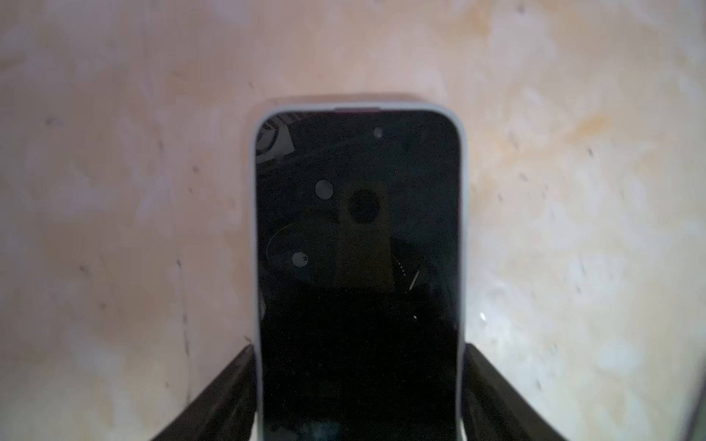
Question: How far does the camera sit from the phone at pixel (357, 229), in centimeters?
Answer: 8.8 centimeters

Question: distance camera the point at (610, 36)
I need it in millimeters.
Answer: 93 millimeters

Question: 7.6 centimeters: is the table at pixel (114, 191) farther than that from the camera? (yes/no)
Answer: yes

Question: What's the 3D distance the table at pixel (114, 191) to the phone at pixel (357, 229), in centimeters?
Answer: 9.5 centimeters

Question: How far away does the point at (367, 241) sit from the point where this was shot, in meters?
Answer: 0.088 meters

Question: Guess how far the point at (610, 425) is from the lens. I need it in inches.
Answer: 3.9 inches

